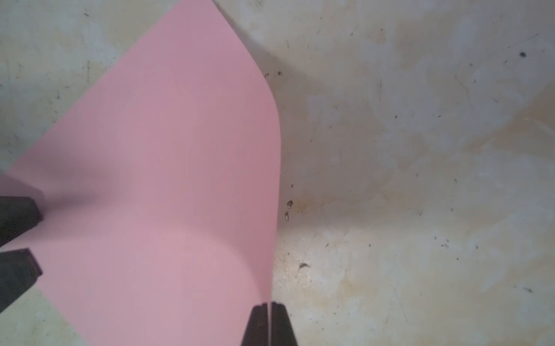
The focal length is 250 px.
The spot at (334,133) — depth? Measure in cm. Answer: 14.4cm
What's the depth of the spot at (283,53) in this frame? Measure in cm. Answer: 13.7cm
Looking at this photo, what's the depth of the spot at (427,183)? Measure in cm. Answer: 14.7cm
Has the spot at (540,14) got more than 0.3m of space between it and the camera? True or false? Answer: false
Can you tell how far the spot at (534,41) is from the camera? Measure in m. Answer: 0.135m
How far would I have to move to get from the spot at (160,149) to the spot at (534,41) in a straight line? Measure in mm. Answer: 210mm
